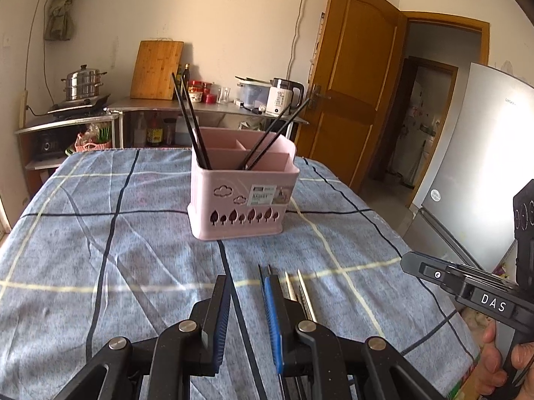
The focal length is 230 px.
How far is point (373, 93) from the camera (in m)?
1.395
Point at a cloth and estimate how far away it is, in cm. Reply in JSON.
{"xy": [103, 258], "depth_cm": 25.8}
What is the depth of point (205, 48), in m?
1.255
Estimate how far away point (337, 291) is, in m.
0.290
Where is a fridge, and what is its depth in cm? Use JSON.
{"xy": [447, 222], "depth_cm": 71.7}
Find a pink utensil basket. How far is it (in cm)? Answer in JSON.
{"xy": [232, 204], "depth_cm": 31.7}
